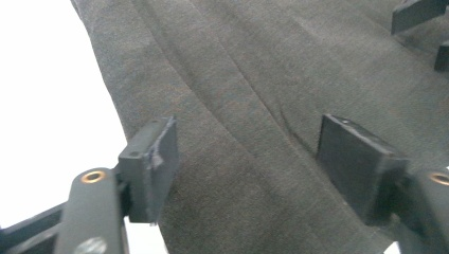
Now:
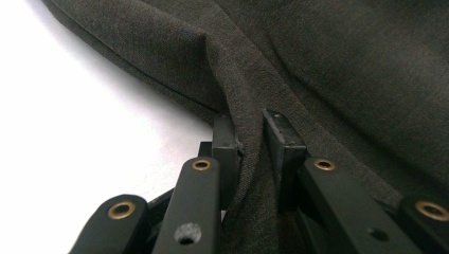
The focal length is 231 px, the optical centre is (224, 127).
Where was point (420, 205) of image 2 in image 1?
on the gripper
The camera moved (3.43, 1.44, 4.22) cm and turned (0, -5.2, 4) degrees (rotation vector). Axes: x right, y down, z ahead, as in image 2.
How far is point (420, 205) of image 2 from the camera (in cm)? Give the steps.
Match in image 1: it moves with the camera, so can't triangulate
Depth ≈ 5.9 cm
